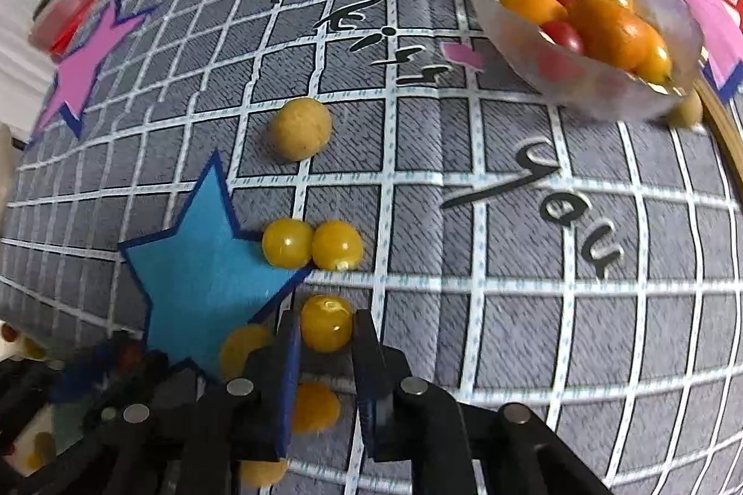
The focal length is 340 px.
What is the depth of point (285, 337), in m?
0.10
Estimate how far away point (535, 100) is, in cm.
12.9
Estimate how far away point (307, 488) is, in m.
0.12
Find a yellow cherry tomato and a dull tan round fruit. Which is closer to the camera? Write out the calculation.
Yellow cherry tomato: pixel (327, 322), depth ≈ 11.4 cm
Dull tan round fruit: pixel (300, 129), depth ≈ 13.9 cm
Compare the depths: 11.4 < 13.9
Closer to the camera: yellow cherry tomato
